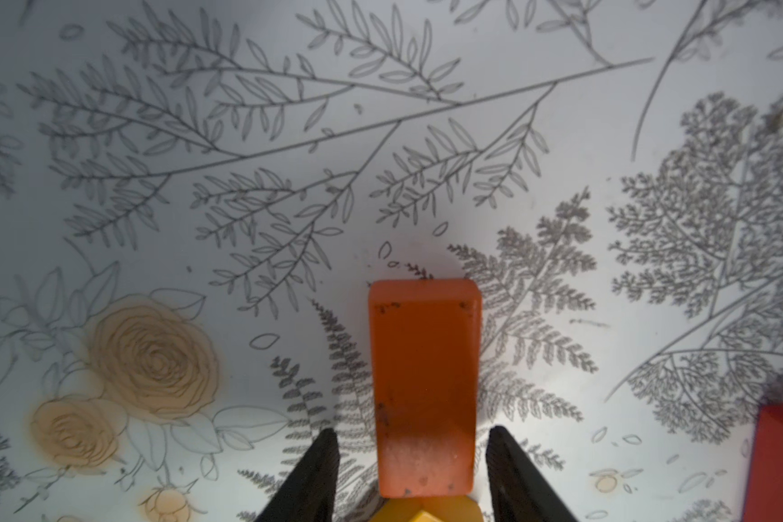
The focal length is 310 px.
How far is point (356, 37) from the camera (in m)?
0.073
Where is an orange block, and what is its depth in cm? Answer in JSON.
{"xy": [424, 314], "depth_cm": 7.6}
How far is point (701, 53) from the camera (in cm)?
7.5
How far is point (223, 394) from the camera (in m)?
0.099
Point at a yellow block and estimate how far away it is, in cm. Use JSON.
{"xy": [457, 510], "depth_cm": 10.3}
